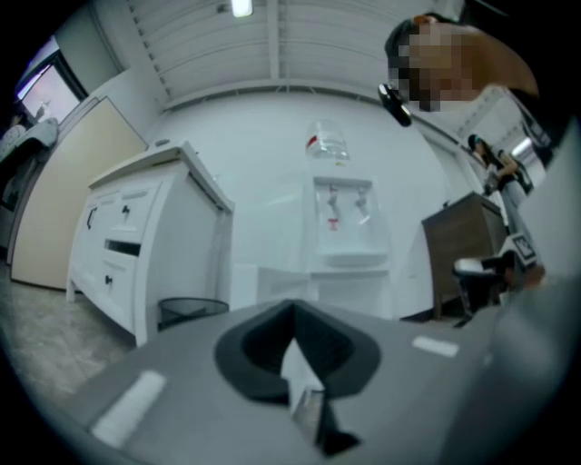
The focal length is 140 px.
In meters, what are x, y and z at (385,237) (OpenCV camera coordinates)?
(0.318, 0.017, 0.414)

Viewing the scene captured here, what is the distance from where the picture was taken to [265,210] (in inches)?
32.75

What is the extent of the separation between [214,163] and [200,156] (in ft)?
0.75

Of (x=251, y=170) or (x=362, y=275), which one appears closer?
(x=362, y=275)

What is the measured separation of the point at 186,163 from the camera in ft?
1.32

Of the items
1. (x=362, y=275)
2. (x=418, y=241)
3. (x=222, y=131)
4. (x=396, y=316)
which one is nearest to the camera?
(x=362, y=275)

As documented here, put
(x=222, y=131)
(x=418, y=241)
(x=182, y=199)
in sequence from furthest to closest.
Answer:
1. (x=222, y=131)
2. (x=418, y=241)
3. (x=182, y=199)

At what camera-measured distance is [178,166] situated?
37.3 centimetres

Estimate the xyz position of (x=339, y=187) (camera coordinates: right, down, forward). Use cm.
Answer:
(18.6, -17.8, 51.0)

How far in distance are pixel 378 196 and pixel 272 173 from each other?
0.72m

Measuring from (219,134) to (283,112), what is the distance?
2.453 ft

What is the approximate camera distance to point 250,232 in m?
0.79

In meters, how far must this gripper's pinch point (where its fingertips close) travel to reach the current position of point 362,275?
0.36

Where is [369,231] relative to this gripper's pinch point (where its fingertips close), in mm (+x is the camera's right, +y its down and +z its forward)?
(270, -58, 346)

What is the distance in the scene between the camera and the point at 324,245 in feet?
1.44

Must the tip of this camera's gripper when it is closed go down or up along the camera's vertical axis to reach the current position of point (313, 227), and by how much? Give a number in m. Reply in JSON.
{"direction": "up", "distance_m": 0.069}

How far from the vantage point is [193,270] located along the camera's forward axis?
1.752ft

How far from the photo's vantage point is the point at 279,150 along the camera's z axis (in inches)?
39.91

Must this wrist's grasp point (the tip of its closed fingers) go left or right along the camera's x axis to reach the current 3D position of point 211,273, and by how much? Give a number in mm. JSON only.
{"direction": "left", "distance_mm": 441}

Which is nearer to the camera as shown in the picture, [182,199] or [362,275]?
[362,275]

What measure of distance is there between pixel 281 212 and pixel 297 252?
268 millimetres

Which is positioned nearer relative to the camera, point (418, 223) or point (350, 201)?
point (350, 201)

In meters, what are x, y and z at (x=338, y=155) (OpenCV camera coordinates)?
(0.230, -0.384, 0.613)

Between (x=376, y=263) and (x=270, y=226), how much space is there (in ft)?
1.91

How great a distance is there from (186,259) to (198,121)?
1.83 meters

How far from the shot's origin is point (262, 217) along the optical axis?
817 mm

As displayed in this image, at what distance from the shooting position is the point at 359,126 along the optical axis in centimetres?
120.5
